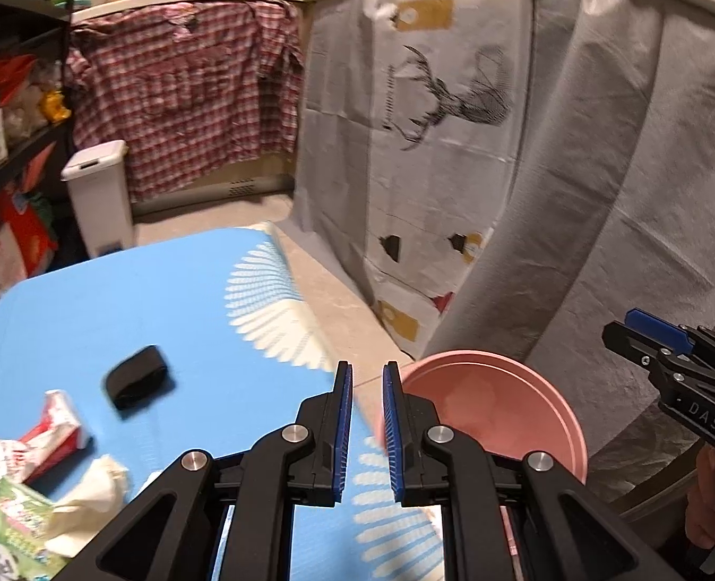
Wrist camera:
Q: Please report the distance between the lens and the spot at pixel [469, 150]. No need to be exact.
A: That's 44 centimetres.
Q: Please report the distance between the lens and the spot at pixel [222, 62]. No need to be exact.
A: That's 81 centimetres.
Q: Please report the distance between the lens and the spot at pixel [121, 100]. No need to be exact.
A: That's 70 centimetres.
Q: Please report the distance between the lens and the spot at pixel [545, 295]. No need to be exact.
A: That's 38 centimetres.
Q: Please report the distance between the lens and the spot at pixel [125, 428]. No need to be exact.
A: That's 21 centimetres.
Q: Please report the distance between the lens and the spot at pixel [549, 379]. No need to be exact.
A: That's 40 centimetres.
